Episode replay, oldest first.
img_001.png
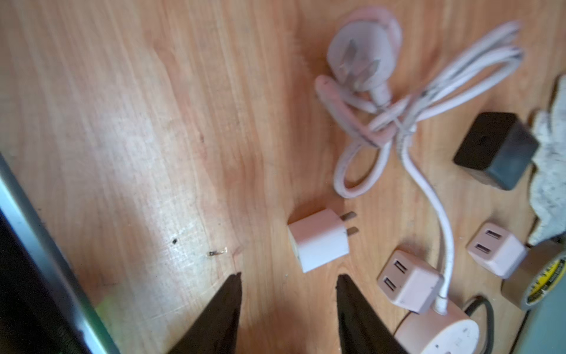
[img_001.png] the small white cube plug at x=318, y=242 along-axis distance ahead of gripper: 1.3 in
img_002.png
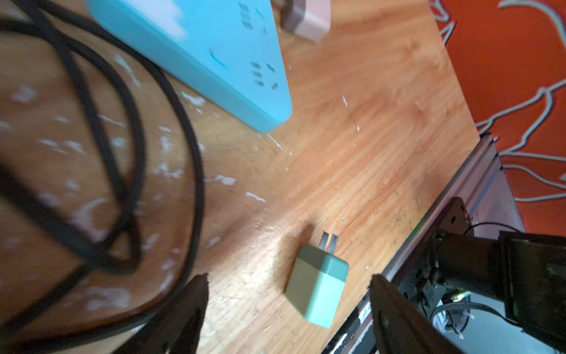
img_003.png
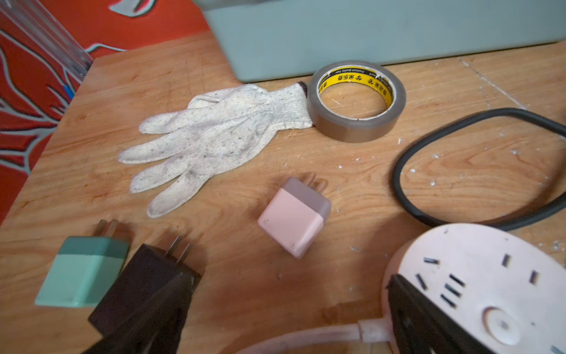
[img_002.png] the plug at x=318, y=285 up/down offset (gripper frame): 1.9 in down
